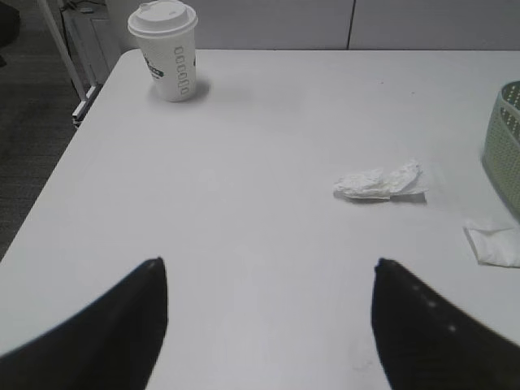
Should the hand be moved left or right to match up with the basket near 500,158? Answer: Right
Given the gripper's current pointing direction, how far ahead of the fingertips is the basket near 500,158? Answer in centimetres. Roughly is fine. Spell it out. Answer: Thirty-three centimetres
